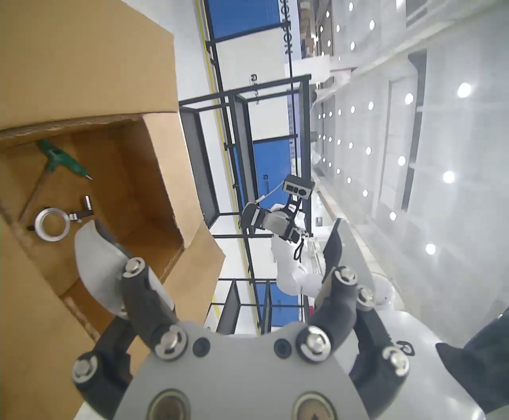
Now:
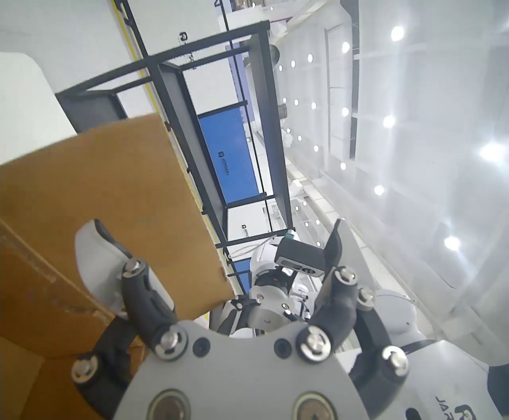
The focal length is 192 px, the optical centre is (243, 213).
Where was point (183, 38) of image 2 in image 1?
[253, 79]
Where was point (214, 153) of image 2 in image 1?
[260, 175]
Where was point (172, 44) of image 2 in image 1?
[243, 83]
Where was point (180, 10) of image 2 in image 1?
[255, 57]
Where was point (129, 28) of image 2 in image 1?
[213, 66]
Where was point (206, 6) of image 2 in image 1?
[276, 55]
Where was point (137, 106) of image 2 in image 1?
[206, 127]
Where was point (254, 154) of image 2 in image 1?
hidden
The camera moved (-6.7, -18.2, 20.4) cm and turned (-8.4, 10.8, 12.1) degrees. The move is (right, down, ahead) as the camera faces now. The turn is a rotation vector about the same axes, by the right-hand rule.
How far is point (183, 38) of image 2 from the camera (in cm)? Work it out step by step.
Match in image 1: (253, 79)
Lens distortion: too large to triangulate
Estimated depth ≈ 207.0 cm
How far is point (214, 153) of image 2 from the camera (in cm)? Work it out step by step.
Match in image 1: (260, 175)
Lens distortion: small
With the camera's turn undone = (260, 175) rotated by (8.4, -10.8, -12.1) degrees = (212, 146)
Parallax in y = 146 - 153 = -7 px, too small to triangulate
Estimated depth ≈ 281.8 cm
